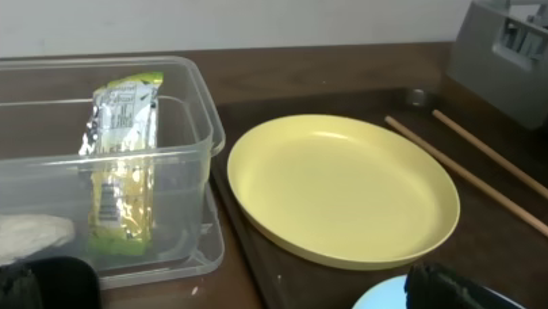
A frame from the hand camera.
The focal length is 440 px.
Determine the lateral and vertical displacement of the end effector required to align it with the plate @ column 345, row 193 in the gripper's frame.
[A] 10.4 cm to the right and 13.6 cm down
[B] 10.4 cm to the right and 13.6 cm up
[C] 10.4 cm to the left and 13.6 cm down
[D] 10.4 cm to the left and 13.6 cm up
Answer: A
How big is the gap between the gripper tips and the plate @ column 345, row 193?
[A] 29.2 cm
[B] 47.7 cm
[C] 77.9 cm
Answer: A
